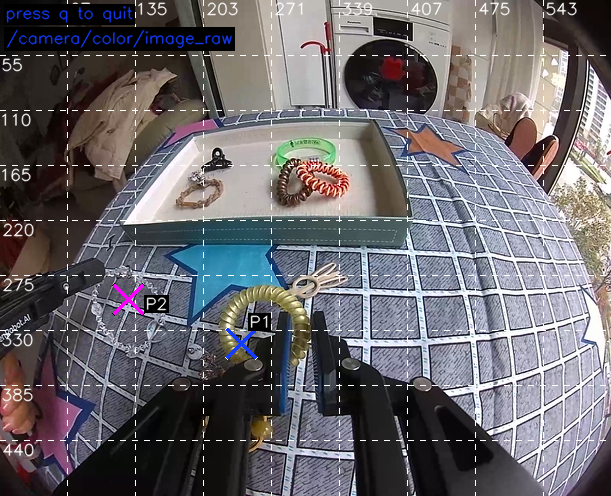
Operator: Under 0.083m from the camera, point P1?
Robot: No.
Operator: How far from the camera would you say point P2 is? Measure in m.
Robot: ~0.190m.
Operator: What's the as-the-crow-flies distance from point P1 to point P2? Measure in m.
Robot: ~0.136m.
